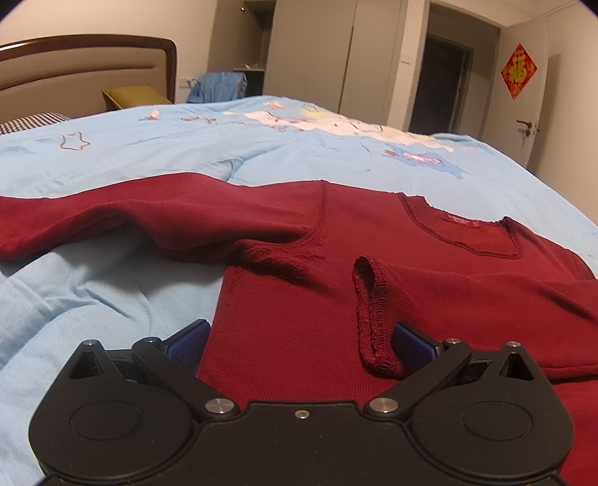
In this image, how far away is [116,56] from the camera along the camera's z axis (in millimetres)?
1109

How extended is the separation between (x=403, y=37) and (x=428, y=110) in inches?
68.19

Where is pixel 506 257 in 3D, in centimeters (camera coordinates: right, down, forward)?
(22.4, 0.0, 25.6)

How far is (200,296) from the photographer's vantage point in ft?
0.523

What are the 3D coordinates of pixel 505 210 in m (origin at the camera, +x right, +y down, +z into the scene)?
(0.389, -0.091, 0.443)

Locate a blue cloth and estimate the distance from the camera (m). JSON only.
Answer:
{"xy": [218, 86], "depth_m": 2.189}

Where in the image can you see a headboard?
(86, 71)

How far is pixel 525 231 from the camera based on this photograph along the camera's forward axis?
308mm

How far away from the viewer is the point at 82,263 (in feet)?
0.468

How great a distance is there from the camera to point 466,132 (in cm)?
307.8

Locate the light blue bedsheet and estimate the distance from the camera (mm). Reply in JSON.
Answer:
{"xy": [93, 299], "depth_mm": 135}

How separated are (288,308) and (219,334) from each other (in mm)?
43

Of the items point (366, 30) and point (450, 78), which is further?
point (450, 78)

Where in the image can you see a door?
[523, 93]

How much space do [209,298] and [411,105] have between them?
295.7 centimetres

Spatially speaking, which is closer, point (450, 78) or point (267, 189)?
point (267, 189)

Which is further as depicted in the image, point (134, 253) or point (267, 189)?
point (267, 189)

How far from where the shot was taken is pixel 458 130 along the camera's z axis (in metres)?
3.306

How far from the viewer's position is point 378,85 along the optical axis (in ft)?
7.587

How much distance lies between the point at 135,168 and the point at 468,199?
55.0 centimetres

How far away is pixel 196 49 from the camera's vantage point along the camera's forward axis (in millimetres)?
1973
